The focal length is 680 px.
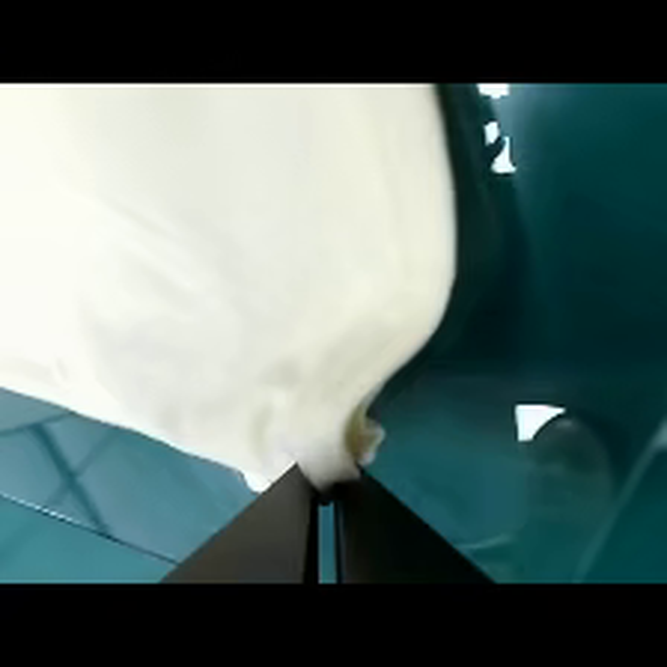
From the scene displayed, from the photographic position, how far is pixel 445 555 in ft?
0.363

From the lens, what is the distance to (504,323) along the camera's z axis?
145mm

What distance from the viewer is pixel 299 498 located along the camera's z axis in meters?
0.136

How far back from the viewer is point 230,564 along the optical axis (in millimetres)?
109

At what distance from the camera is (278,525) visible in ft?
0.406

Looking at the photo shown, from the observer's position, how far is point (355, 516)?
5.04 inches

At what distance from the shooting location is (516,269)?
136 mm

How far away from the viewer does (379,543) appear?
11.6 cm

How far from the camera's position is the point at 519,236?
0.429 feet

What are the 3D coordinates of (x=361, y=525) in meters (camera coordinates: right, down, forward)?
(0.013, 0.028, 0.123)

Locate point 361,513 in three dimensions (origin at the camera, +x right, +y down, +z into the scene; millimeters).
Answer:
(14, 27, 128)

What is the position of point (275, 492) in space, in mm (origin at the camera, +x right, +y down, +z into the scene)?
(-3, 25, 139)
